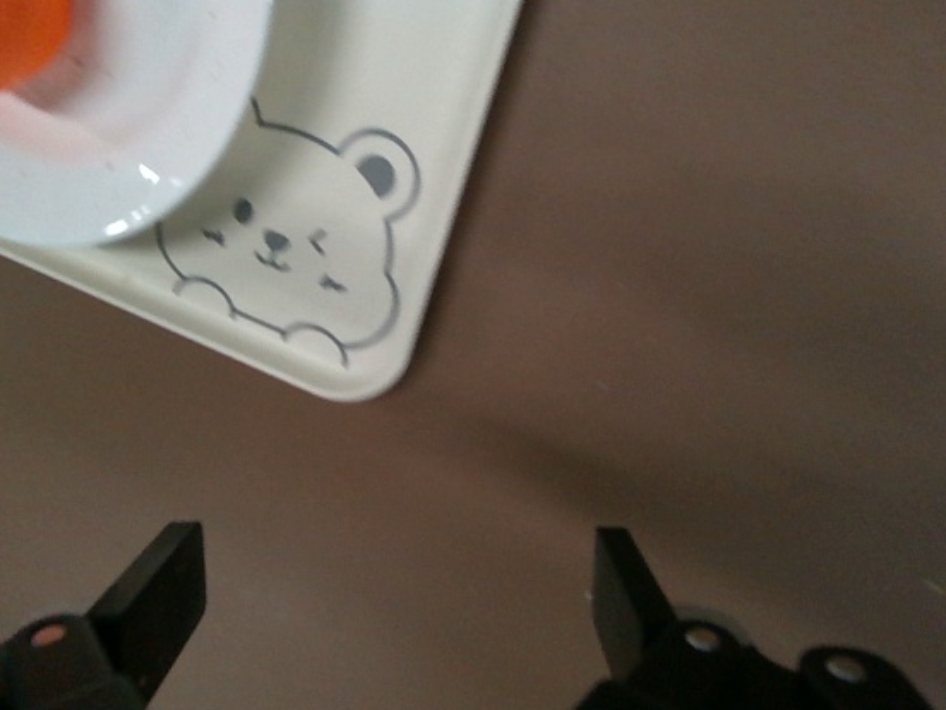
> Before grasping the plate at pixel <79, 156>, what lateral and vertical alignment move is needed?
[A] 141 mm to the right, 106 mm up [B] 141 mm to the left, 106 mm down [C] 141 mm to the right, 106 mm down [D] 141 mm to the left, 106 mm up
[D]
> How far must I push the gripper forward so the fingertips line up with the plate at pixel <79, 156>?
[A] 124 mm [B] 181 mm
[A]
